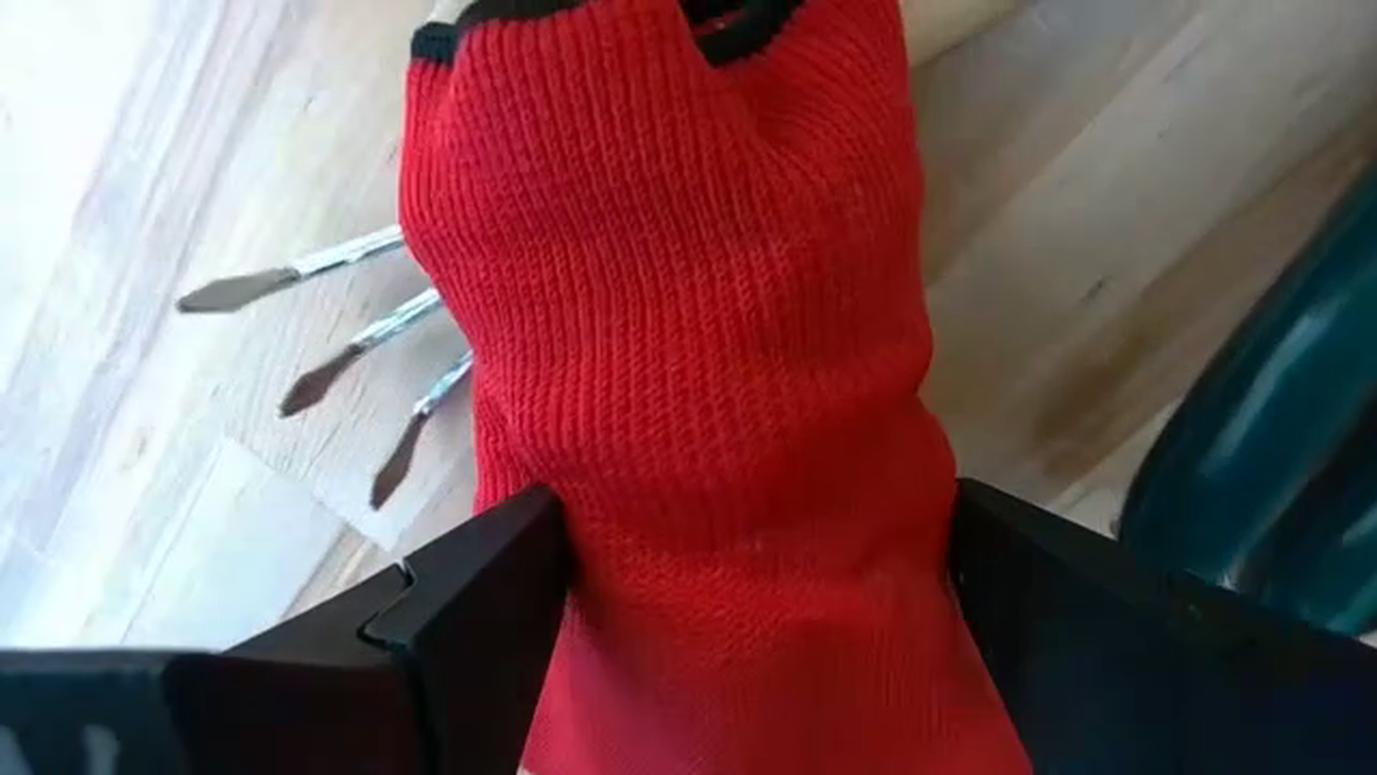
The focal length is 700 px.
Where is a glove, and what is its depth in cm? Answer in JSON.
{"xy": [661, 184], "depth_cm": 7.7}
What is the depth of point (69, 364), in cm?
13.8
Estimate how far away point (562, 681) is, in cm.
10.4
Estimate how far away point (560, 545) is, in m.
0.099
